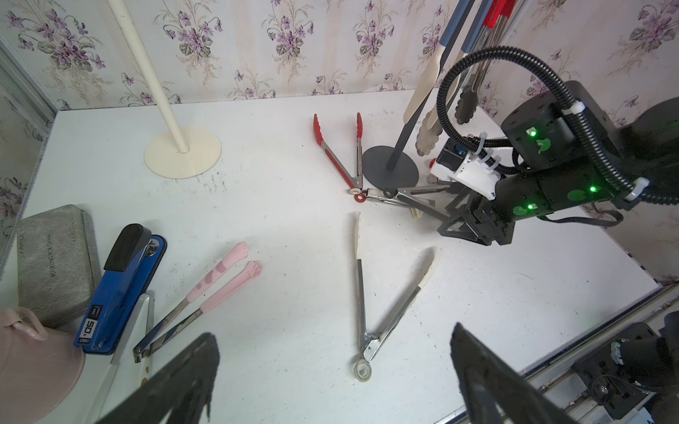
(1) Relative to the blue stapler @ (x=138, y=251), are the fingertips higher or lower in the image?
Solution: Lower.
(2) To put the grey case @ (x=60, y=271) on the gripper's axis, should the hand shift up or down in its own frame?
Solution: Down.
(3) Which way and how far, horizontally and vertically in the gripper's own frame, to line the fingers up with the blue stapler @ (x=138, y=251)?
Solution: Left by 27.4 centimeters and down by 11.0 centimeters.
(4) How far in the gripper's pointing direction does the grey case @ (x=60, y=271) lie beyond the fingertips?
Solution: 17.9 centimeters.
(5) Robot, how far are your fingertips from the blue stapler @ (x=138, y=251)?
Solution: 36.1 centimeters.
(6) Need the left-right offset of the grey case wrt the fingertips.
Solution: Left by 35.8 centimeters.
